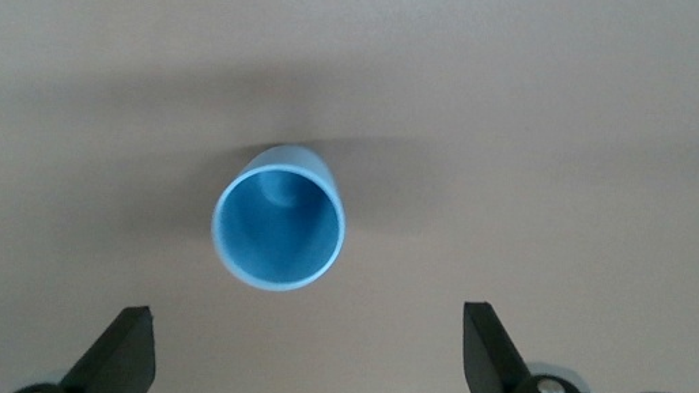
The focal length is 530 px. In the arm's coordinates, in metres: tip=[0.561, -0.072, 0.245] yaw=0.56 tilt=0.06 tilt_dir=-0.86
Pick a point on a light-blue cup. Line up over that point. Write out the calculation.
Light-blue cup: pixel (278, 215)
Going straight down, the gripper lands at: (320, 175)
Gap right in the picture ≈ -0.035 m
Gap up in the picture ≈ -0.052 m
Picture right, in the arm's axes = (cos(yaw), sin(yaw)) = (cos(0.56), sin(0.56)) = (0.847, 0.531)
Picture up, in the arm's axes = (-sin(yaw), cos(yaw)) = (-0.531, 0.847)
Move = gap right · picture right + gap up · picture up = -0.035 · (0.847, 0.531) + (-0.052) · (-0.531, 0.847) = (-0.002, -0.063) m
Target = tip + move = (0.561, -0.072) + (-0.002, -0.063) = (0.559, -0.135) m
Distance to move = √((-0.002)² + (-0.063)²) = 0.063 m
Lined up before the move (within 0.02 m)? 0.063 ≥ 0.02, so no
